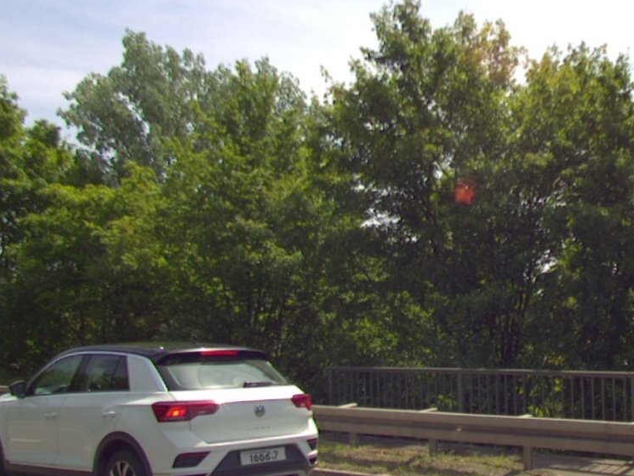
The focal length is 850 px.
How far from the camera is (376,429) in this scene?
19.6 ft

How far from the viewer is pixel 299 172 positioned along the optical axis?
18611 mm

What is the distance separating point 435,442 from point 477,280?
8967mm

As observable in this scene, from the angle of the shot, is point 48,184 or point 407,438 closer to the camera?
point 407,438

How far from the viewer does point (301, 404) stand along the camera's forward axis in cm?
581

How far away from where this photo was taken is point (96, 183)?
1007 inches

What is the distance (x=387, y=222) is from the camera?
1547 centimetres

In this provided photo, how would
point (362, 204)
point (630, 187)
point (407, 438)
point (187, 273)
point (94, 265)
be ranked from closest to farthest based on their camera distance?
point (407, 438)
point (630, 187)
point (362, 204)
point (187, 273)
point (94, 265)

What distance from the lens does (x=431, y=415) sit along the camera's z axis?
6.55 metres

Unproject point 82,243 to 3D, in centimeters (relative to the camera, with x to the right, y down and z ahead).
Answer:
(-615, 21, 2355)

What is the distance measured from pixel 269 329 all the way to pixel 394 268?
5234 millimetres

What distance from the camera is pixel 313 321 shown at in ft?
62.3

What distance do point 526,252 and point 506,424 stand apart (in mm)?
7397

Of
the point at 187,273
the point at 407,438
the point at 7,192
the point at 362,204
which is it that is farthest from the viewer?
the point at 7,192

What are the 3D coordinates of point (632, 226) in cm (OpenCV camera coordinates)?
(442, -17, 1154)

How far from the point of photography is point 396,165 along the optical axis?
45.6 feet

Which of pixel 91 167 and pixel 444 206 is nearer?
pixel 444 206

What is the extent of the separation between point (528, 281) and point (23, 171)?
20329mm

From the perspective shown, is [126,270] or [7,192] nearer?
[126,270]

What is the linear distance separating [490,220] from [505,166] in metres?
1.01

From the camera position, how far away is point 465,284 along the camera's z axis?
46.0ft

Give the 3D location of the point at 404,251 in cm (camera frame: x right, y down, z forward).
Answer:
(156, 23, 1492)

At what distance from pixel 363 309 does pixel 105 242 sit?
8.09m
